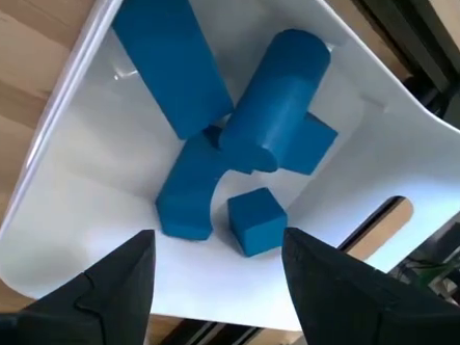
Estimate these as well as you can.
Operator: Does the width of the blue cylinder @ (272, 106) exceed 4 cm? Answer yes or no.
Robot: no
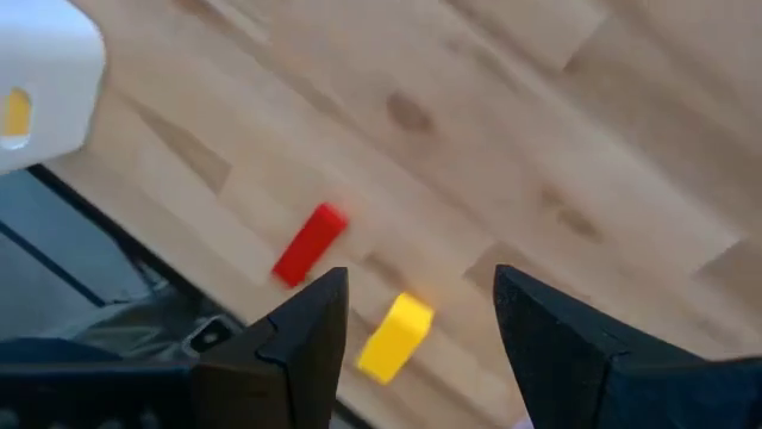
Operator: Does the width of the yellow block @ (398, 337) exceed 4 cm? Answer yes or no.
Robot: no
